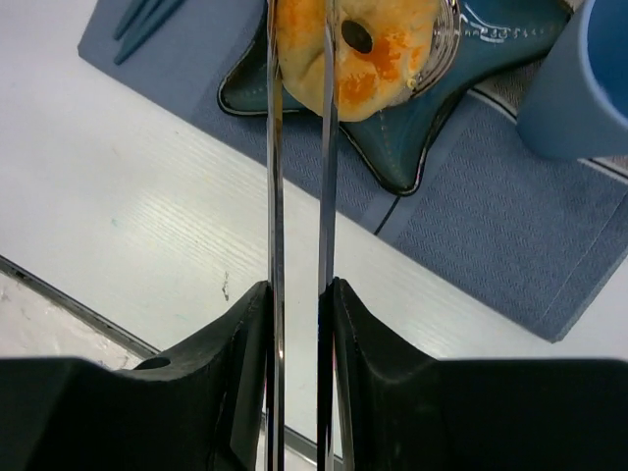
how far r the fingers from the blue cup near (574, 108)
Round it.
approximately 14 centimeters
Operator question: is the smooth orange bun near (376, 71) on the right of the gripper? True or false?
true
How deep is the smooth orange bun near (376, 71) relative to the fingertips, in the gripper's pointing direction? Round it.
approximately 11 centimeters
